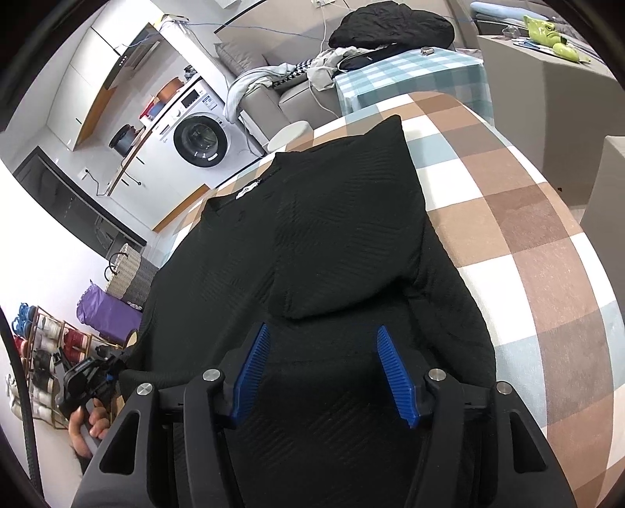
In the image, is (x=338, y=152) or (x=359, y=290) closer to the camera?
(x=359, y=290)

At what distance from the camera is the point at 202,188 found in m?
2.07

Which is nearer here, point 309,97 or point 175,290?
point 175,290

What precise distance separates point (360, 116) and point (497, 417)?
44.6cm

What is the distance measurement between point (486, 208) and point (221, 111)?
6.291 ft

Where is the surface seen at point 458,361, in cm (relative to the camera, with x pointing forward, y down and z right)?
(12.0, 5.5, 8.2)

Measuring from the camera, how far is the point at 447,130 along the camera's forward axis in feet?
0.79

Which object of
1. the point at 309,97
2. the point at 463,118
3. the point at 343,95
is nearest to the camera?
the point at 463,118

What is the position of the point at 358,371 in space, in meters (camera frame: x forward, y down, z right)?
(0.146, 0.066, 0.023)

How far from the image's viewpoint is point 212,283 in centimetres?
29.1

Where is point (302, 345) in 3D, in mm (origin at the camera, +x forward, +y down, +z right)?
(181, 58, -16)

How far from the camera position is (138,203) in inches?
85.21

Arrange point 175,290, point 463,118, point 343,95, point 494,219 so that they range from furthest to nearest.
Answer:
1. point 343,95
2. point 175,290
3. point 463,118
4. point 494,219

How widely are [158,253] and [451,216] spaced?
9.010 ft

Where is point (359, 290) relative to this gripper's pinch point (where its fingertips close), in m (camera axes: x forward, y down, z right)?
(0.048, -0.022, 0.026)

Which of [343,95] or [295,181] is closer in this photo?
[295,181]

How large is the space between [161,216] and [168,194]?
421 mm

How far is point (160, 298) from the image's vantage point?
1.189 feet

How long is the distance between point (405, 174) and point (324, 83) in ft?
4.29

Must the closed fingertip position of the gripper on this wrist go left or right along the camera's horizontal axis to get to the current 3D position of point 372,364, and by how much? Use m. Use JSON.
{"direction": "right", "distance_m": 0.031}

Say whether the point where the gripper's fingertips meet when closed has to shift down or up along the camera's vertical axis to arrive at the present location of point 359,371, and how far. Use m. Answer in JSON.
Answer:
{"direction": "down", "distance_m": 0.029}

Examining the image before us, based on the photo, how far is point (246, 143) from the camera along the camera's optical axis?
1.67 meters

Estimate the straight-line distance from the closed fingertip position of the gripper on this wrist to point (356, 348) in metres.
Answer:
0.04

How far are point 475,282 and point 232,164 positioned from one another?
6.942 feet

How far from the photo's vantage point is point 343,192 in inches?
9.24

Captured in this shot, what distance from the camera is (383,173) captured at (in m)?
0.22

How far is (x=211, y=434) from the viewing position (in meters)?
0.05
